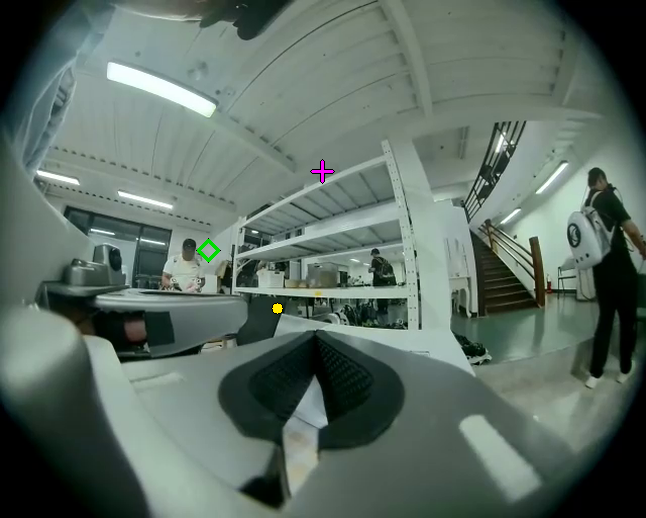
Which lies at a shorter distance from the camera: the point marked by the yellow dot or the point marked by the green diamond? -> point marked by the yellow dot
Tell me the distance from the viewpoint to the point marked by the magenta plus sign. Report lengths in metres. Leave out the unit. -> 2.04
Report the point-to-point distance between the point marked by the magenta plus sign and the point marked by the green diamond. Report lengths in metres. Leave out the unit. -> 4.28
